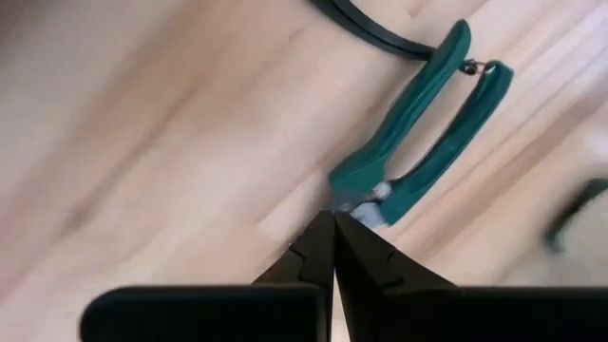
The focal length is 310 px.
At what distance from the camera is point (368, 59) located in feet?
0.444

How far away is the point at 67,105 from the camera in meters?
0.101

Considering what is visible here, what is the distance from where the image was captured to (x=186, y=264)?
151mm

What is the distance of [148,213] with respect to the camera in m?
0.131

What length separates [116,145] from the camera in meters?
0.112

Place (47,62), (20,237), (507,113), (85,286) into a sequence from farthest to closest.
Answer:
(507,113), (85,286), (20,237), (47,62)

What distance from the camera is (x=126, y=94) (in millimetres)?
106

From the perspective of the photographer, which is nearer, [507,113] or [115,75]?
[115,75]

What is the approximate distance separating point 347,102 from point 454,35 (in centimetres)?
5.2

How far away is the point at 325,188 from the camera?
163 millimetres

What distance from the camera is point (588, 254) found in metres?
0.281

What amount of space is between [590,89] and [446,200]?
129mm

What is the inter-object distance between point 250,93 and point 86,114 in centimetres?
5.7

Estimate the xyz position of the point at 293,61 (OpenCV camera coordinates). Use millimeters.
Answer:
(-5, -45, 123)

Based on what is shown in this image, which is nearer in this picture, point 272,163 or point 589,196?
point 272,163

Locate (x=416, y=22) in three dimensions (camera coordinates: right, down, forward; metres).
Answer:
(0.049, -0.067, 0.136)

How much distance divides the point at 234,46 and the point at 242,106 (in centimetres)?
2.3
